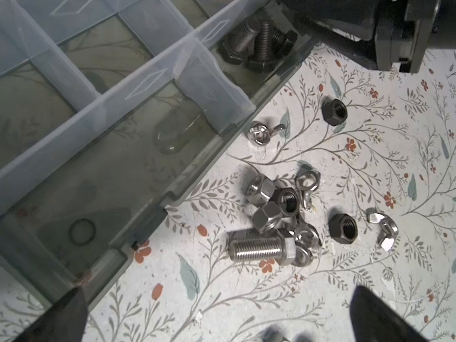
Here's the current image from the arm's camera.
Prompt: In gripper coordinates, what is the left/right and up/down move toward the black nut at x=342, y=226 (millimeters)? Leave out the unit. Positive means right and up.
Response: (+115, -81)

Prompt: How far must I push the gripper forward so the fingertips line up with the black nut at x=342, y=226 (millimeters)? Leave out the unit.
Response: 125

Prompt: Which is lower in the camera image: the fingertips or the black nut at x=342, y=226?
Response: the fingertips

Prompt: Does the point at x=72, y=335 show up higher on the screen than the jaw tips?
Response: no

